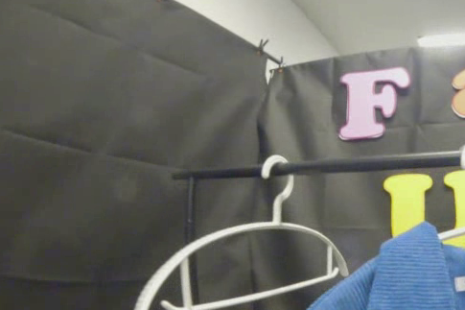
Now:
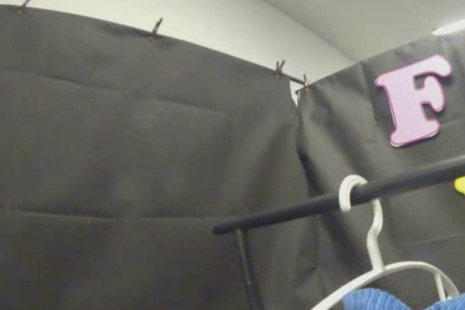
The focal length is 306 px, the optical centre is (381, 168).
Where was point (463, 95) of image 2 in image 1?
[413, 108]
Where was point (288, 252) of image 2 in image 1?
[227, 212]
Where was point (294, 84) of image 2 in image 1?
[271, 64]
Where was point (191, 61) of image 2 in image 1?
[187, 26]
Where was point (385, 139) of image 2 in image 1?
[335, 131]
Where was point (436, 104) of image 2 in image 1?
[387, 110]
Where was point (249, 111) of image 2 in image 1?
[225, 80]
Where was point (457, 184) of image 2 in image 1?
[386, 184]
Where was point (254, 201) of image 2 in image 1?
[208, 161]
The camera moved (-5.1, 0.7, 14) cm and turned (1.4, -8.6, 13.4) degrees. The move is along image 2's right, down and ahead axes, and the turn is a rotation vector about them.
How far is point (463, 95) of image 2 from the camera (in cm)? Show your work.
Match in image 1: (413, 108)
Lens distortion: too large to triangulate
Depth by eye ≈ 99.5 cm
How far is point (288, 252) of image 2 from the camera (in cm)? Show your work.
Match in image 1: (227, 212)
Lens distortion: too large to triangulate
Depth by eye ≈ 93.5 cm
